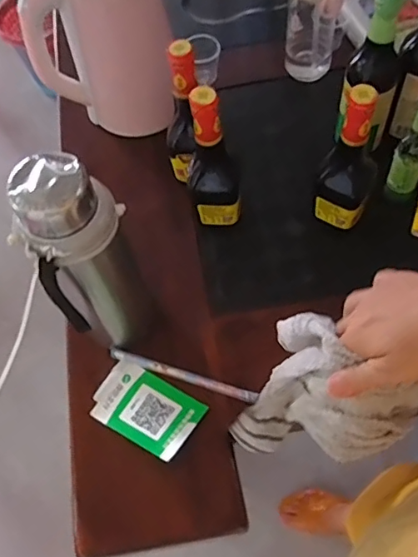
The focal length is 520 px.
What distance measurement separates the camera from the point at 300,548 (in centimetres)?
115.0

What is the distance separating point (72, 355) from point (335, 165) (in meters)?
0.40

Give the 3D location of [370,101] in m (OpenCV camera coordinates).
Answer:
(0.170, -0.183, 0.543)

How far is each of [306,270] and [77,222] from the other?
13.46 inches

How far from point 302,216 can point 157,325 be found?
255mm

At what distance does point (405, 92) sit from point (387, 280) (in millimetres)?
398

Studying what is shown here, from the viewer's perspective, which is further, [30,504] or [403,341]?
[30,504]

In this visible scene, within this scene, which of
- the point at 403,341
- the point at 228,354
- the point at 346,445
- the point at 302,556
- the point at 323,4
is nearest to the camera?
the point at 403,341

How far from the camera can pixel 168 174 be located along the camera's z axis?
0.80 meters

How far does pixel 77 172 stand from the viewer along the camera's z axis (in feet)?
1.47

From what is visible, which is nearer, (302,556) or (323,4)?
(323,4)

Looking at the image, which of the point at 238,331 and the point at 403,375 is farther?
the point at 238,331

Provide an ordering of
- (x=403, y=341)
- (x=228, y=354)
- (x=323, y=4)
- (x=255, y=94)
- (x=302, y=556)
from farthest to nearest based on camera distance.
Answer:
(x=302, y=556), (x=255, y=94), (x=323, y=4), (x=228, y=354), (x=403, y=341)

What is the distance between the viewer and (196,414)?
2.018 feet

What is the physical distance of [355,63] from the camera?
0.65 metres

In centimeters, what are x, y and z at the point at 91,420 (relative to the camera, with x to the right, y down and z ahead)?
(-13.7, 16.9, 61.9)

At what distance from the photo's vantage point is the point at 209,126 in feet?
1.91

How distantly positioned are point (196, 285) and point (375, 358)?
38.3 cm

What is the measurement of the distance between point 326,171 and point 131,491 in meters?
0.44

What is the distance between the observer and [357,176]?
633 mm

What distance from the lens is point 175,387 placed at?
0.63 metres

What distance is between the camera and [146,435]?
23.86 inches

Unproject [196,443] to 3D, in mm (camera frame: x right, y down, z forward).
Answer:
(-14, 191, 599)
